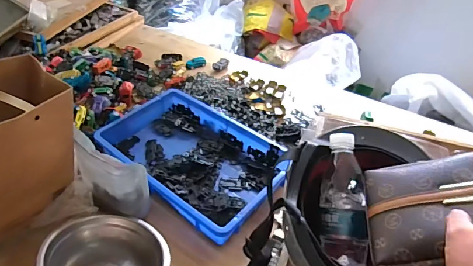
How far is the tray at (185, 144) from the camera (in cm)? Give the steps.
Edge pixels: (138, 106), (260, 206)
Real size ~ 33.9 cm
Apparent size = sqrt((260 - 138)**2 + (206 - 106)**2) = 158 px
Focal length ~ 360 px
Distance from the camera = focal length * real size / apparent size = 360 * 33.9 / 158 = 77.2 cm
